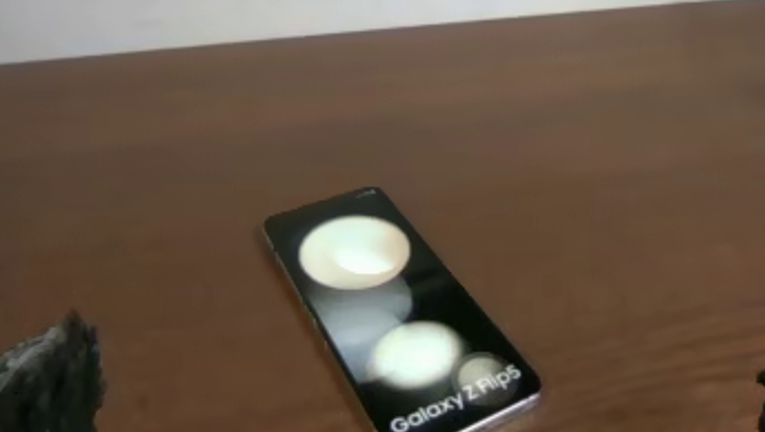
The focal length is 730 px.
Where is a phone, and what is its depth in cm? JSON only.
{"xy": [443, 381], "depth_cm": 30.0}
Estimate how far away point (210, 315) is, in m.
0.334
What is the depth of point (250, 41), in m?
0.607
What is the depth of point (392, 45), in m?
0.603
